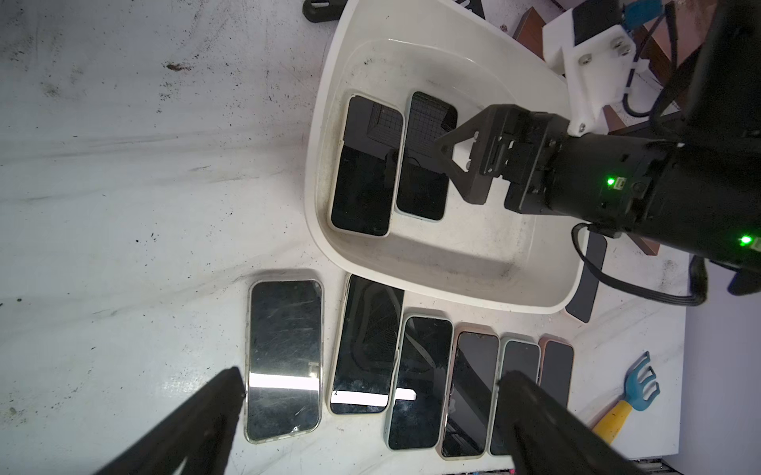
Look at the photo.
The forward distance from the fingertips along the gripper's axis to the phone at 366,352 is 0.153 m.
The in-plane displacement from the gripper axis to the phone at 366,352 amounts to 0.010 m left and 0.163 m down.
